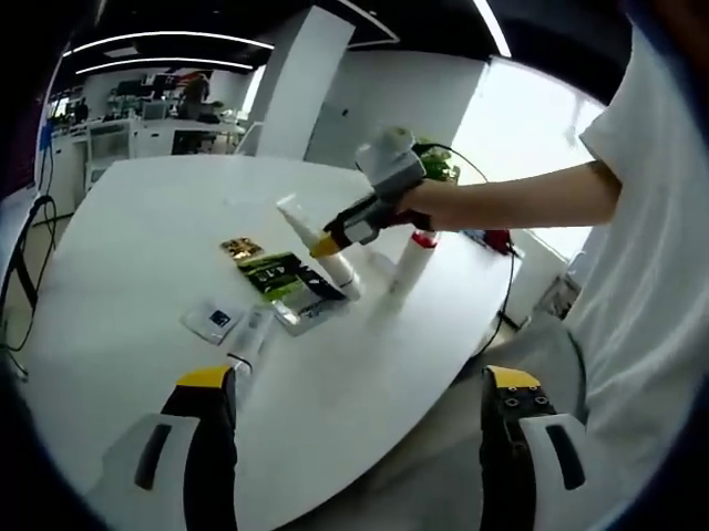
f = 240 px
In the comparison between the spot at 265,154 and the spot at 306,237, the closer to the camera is the spot at 306,237.
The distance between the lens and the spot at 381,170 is 0.25 m.
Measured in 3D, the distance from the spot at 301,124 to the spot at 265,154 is 0.62 m.
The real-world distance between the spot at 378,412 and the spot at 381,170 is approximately 0.27 m.
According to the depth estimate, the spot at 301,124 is 2.59 m from the camera.
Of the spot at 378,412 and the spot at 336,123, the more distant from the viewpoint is the spot at 336,123.
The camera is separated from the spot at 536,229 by 1.87 m.
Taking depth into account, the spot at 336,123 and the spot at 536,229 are 3.13 m apart.
